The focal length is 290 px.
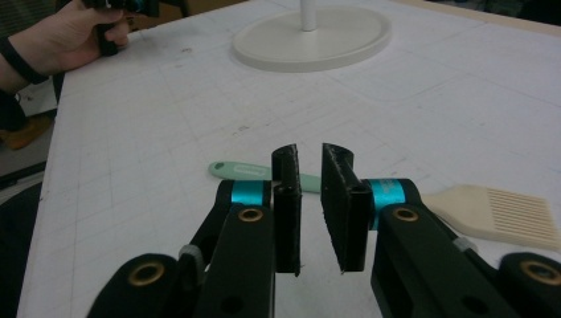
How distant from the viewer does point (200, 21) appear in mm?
524

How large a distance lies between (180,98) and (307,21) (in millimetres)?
191

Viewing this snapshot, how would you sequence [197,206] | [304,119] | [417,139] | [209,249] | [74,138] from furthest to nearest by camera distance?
[74,138] > [304,119] > [417,139] > [197,206] > [209,249]

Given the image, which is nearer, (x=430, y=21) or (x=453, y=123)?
(x=453, y=123)

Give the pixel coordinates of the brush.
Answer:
[502, 212]

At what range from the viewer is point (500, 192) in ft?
0.52

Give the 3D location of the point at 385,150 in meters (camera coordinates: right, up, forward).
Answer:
(0.075, 0.006, 0.204)

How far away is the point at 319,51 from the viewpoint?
0.32m

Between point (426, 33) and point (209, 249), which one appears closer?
point (209, 249)

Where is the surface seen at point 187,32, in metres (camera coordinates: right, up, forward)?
(-0.157, 0.212, 0.483)

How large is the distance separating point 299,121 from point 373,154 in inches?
2.79

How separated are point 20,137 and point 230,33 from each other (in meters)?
1.76

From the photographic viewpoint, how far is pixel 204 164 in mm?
217

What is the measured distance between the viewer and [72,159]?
24.6 cm

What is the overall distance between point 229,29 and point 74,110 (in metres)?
0.26

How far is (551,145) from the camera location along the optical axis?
188 mm

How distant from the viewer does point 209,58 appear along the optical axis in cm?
38.0

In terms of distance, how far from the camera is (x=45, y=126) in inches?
66.99
